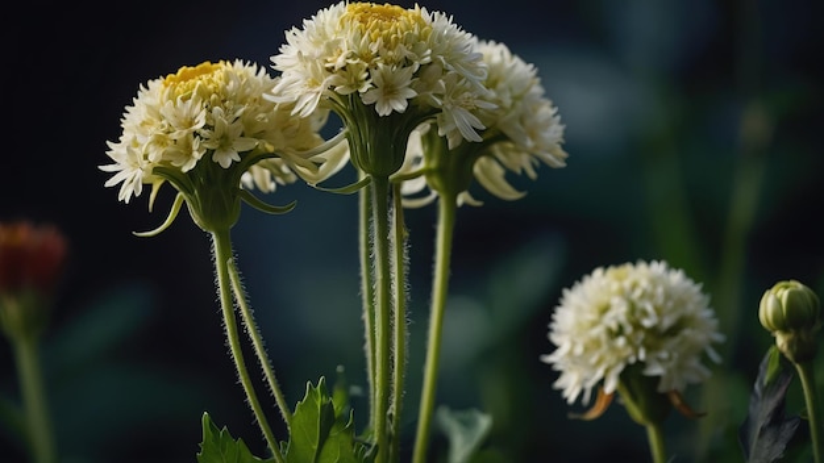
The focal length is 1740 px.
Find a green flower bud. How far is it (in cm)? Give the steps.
Location: (791, 318)
Edge pixels: (781, 282), (804, 361)
Span in pixels = √((804 − 781)² + (361 − 282)²) = 82 px
True span ≈ 1.9 cm
Distance = focal length × true span / span in pixels = 1740 × 1.9 / 82 = 40.3 cm
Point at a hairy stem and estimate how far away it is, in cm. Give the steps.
Location: (258, 343)
Edge pixels: (229, 261), (290, 430)
Span in pixels = √((290 − 229)² + (430 − 261)²) = 180 px
True span ≈ 4.1 cm
Distance = focal length × true span / span in pixels = 1740 × 4.1 / 180 = 39.6 cm
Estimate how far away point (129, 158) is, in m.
0.395
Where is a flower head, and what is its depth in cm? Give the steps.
Location: (208, 134)
Edge pixels: (108, 145), (324, 121)
Span in pixels = √((324 − 108)² + (145 − 121)²) = 217 px
True span ≈ 4.9 cm
Distance = focal length × true span / span in pixels = 1740 × 4.9 / 217 = 39.3 cm
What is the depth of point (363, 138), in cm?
39.3
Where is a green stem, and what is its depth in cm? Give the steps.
Location: (369, 293)
Edge pixels: (366, 186), (371, 428)
Span in pixels = √((371 − 366)² + (428 − 186)²) = 242 px
True span ≈ 5.8 cm
Distance = focal length × true span / span in pixels = 1740 × 5.8 / 242 = 41.7 cm
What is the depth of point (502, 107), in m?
0.428
